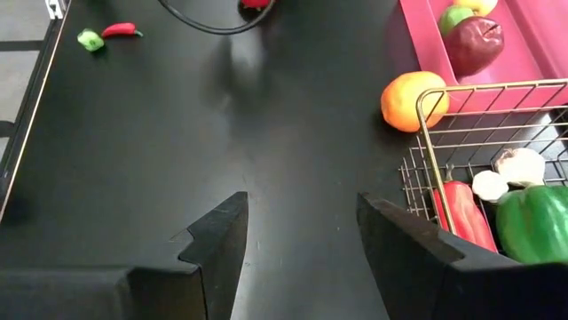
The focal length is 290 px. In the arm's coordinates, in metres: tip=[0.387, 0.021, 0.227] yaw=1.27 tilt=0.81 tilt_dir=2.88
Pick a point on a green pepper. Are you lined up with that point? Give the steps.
Green pepper: pixel (533, 207)
Going straight down, the gripper lands at: (300, 267)
Gap right in the picture ≈ 0.225 m
Gap up in the picture ≈ 0.047 m
Picture right, in the arm's axes = (cos(yaw), sin(yaw)) = (cos(1.27), sin(1.27)) = (0.296, 0.955)
Picture up, in the arm's axes = (-sin(yaw), cos(yaw)) = (-0.955, 0.296)
Move = gap right × picture right + gap up × picture up = 0.225 × (0.296, 0.955) + 0.047 × (-0.955, 0.296) = (0.022, 0.229) m
Target = tip + move = (0.387, 0.021) + (0.022, 0.229) = (0.409, 0.250) m
Length of the move = √(0.022² + 0.229²) = 0.230 m
Lined up (within 0.02 m)? 0.230 ≥ 0.02, so no
